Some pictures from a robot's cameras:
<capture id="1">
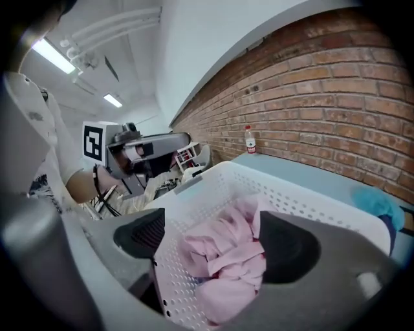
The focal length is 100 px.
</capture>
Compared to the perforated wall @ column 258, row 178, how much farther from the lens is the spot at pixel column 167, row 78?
1.088 m.
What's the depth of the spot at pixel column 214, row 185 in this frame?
0.270 m.
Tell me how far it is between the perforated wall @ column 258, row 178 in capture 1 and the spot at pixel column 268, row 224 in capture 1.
0.137 m.
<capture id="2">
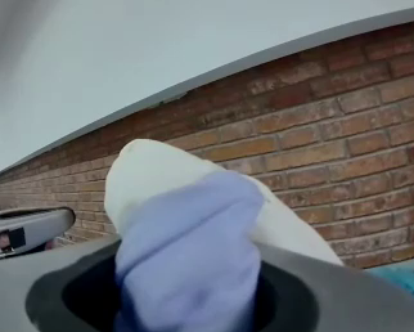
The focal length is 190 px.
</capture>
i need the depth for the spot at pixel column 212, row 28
0.447 m.
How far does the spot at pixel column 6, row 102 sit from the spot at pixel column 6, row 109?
0.079 m.
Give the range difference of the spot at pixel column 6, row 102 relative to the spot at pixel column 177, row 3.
0.732 m.
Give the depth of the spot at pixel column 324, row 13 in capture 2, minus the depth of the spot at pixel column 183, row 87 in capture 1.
-0.602 m.
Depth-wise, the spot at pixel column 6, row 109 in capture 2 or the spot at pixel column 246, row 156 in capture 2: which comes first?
The spot at pixel column 246, row 156 in capture 2.
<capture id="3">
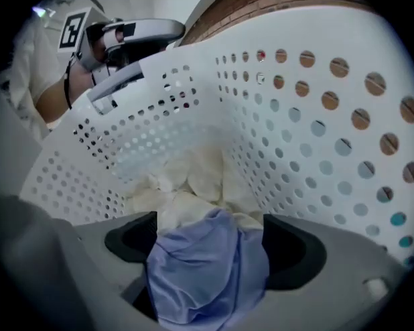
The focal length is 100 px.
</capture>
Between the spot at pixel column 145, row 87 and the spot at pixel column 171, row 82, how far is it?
0.033 m.
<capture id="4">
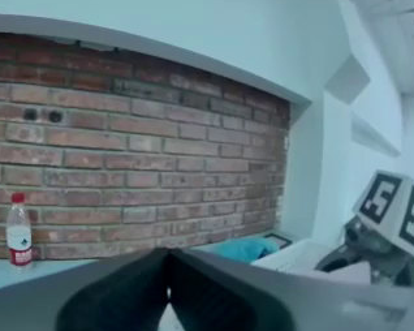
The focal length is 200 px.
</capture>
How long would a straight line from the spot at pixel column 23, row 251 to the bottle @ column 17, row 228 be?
0.064 m.
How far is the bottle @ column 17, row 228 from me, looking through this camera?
0.338 m.
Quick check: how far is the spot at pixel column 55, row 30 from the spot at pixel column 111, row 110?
0.280 m.
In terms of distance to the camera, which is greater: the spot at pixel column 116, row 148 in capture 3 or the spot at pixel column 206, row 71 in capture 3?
The spot at pixel column 116, row 148 in capture 3.
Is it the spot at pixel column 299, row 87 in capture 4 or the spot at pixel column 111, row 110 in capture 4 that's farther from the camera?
The spot at pixel column 299, row 87 in capture 4.
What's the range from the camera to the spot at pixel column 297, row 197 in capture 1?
0.120 m.
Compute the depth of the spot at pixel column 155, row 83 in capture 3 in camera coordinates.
0.097 m.
